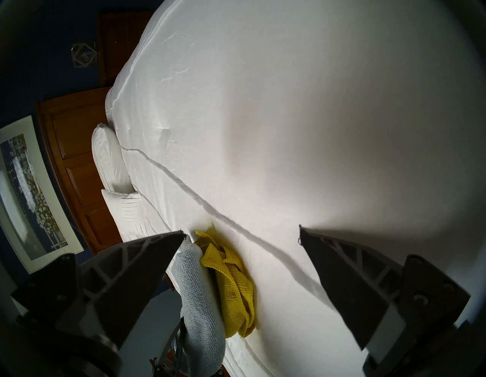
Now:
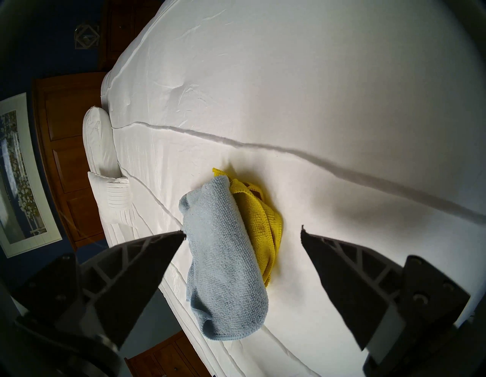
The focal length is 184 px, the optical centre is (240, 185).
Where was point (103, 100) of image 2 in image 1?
[108, 117]
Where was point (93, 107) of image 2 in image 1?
[99, 127]
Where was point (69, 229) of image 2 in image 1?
[90, 240]
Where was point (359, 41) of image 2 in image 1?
[314, 154]
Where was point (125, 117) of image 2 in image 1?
[128, 141]
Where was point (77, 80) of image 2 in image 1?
[81, 98]
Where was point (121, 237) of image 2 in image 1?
hidden
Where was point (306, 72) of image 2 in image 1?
[262, 171]
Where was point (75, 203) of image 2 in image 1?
[93, 216]
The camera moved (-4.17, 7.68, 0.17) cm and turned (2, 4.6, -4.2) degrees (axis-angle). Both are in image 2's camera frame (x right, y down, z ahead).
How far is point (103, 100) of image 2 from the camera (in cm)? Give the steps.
Match in image 1: (108, 117)
Lens distortion: too large to triangulate
Depth by eye ≈ 111.6 cm
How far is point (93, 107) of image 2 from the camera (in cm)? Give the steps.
Match in image 1: (99, 127)
Lens distortion: too large to triangulate
Depth by eye ≈ 90.4 cm
